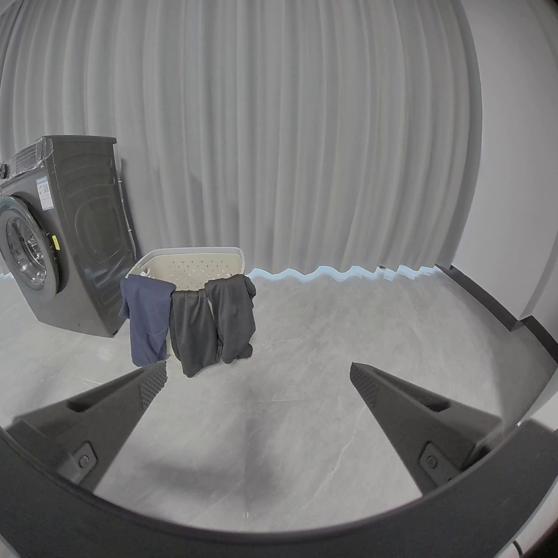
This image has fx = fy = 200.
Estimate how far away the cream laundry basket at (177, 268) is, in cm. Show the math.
Real size ≈ 42.0 cm
Edges: (130, 270), (244, 267)
Size in pixels = √((244 - 130)² + (270 - 267)²) = 114 px
Depth = focal length · real size / size in pixels = 200 · 42.0 / 114 = 73.7 cm
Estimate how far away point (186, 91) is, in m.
0.772
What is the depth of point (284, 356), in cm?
72.2
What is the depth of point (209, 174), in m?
0.935
